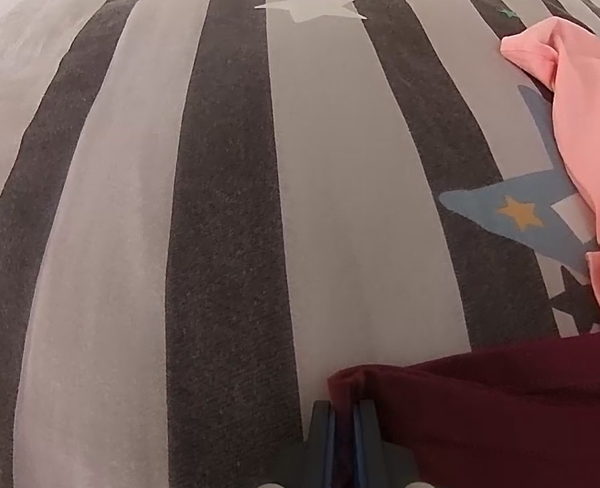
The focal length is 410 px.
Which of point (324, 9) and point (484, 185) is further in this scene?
point (324, 9)

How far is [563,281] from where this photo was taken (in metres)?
0.137

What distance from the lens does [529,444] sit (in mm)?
105

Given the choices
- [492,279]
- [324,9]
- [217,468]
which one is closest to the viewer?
[217,468]

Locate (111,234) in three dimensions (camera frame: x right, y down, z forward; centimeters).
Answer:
(-6.8, -0.5, 13.9)

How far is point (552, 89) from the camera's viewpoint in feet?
0.660

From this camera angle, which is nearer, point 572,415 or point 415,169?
point 572,415

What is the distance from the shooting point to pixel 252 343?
4.77 inches

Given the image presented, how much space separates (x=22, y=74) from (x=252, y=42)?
14.7 cm

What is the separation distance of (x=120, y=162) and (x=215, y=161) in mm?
41

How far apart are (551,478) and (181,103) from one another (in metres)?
0.210

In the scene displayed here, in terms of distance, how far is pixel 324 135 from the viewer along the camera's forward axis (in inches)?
6.63

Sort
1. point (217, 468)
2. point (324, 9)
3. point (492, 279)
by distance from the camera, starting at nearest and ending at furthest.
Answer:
point (217, 468) → point (492, 279) → point (324, 9)

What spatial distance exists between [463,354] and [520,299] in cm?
3.6

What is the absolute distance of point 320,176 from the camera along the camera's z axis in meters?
0.156

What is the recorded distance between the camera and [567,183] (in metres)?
0.164

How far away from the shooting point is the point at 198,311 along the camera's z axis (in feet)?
0.412

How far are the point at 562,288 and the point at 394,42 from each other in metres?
0.160

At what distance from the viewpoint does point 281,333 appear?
124mm

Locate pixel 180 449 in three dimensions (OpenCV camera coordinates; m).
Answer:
(-0.035, 0.056, 0.103)

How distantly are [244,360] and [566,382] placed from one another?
0.108m

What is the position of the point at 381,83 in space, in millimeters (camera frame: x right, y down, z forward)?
(38, -80, 190)

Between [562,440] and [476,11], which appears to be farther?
[476,11]
